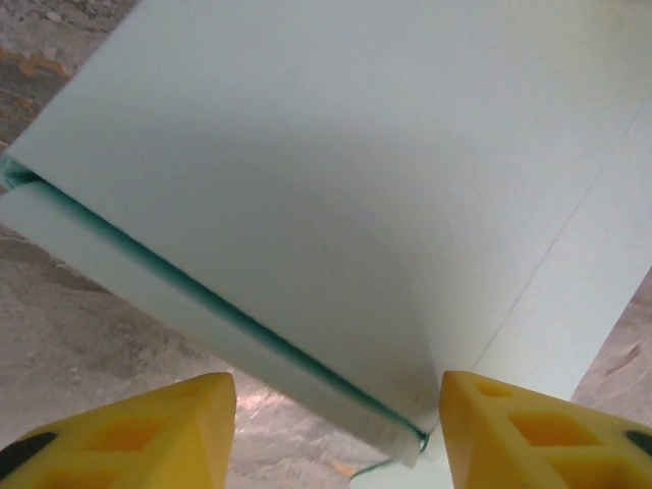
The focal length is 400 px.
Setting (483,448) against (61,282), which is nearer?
(483,448)

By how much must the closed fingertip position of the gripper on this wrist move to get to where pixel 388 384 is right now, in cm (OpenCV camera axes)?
(1.2, -0.2, 0.1)

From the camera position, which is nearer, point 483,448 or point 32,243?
point 483,448

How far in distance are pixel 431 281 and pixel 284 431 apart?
72 millimetres

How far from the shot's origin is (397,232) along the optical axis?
94 millimetres

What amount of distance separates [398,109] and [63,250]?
0.251 ft

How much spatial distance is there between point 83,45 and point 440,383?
121mm

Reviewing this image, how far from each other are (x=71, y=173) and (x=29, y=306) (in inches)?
1.87

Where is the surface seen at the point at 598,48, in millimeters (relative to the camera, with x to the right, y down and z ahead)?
(71, -52, 105)

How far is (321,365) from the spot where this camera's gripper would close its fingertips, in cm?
0.8

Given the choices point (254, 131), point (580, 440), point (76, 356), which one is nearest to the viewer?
point (580, 440)

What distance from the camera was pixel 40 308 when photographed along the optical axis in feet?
0.333

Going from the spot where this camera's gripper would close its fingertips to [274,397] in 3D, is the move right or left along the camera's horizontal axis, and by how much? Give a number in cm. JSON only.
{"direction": "left", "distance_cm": 1.9}

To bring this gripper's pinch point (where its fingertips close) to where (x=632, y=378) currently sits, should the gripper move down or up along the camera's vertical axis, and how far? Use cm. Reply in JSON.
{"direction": "down", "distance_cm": 2.8}

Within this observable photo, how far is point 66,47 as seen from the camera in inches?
3.82

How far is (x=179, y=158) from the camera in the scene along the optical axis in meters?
0.082

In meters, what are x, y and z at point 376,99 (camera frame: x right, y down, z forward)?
(0.011, -0.034, 0.092)

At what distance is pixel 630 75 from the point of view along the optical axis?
0.357 feet

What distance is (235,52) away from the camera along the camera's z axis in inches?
3.32

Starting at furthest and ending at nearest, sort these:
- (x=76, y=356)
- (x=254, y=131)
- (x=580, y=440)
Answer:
(x=76, y=356) → (x=254, y=131) → (x=580, y=440)

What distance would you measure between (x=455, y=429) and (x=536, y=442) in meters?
0.016

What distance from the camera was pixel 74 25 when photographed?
0.097 meters

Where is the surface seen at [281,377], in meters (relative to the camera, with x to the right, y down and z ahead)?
(-0.011, 0.029, 0.088)

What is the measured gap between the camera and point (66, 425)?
2.62 inches

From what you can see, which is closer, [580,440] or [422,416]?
[580,440]

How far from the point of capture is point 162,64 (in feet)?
0.265
